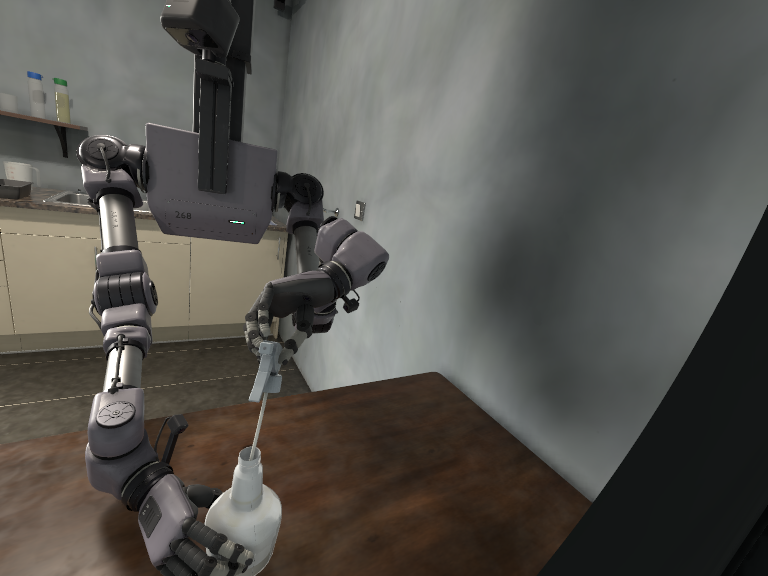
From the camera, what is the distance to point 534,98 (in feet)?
2.752

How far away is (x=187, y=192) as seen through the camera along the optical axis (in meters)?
0.823

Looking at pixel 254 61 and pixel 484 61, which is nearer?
pixel 484 61

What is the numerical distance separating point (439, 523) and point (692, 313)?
574 mm

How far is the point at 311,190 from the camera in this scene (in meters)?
0.912

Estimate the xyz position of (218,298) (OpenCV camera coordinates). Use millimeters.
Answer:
(-1178, 75, 2403)

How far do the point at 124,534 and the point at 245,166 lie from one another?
752 mm

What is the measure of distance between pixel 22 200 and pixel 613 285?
103.02 inches

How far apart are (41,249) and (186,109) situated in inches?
50.86

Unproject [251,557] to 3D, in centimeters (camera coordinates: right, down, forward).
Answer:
(-16.8, 34.2, 42.8)

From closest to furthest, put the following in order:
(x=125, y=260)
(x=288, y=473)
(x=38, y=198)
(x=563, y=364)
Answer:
(x=288, y=473)
(x=125, y=260)
(x=563, y=364)
(x=38, y=198)

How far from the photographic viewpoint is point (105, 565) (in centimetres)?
45.2

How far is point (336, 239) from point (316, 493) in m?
0.458

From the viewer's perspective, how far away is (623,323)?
672 millimetres

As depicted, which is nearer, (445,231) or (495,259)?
(495,259)

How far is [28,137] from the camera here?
2.074m

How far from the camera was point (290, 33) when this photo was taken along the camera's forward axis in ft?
8.413

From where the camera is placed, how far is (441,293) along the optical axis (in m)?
1.125

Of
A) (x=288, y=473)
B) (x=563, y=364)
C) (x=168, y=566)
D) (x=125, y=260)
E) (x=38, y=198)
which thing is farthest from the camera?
(x=38, y=198)

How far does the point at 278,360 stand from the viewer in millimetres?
473

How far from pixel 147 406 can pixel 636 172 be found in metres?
2.241

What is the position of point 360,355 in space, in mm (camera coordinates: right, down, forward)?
(-112, 321, 1605)
